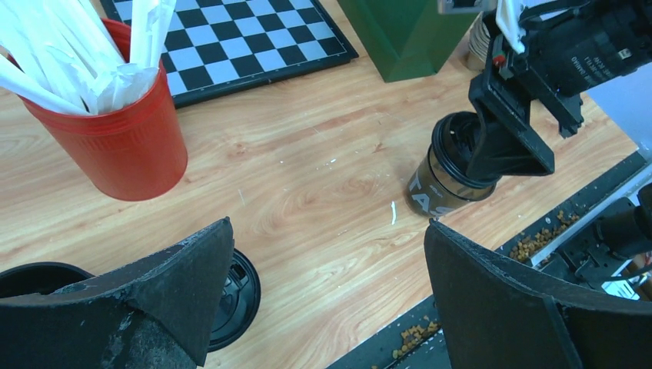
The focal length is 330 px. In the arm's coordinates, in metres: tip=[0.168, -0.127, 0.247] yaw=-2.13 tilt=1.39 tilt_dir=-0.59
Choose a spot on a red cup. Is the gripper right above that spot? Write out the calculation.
Red cup: pixel (123, 144)
Going straight down, the gripper lands at: (281, 306)
Offset right in the image ≈ -0.153 m
Offset up in the image ≈ 0.107 m
Image right, in the arm's axes = (cos(yaw), sin(yaw)) = (cos(-2.13), sin(-2.13)) = (-0.531, -0.848)
Image up, in the arm's axes = (-sin(yaw), cos(yaw)) = (0.848, -0.531)
Move = offset right * image right + offset up * image up = -0.153 * (-0.531, -0.848) + 0.107 * (0.848, -0.531) = (0.172, 0.073) m
Target = tip + move = (0.168, -0.127) + (0.172, 0.073) = (0.340, -0.054) m
Length of the move = sqrt(0.172^2 + 0.073^2) = 0.187 m
Lined up (within 0.02 m)? 0.187 >= 0.02, so no
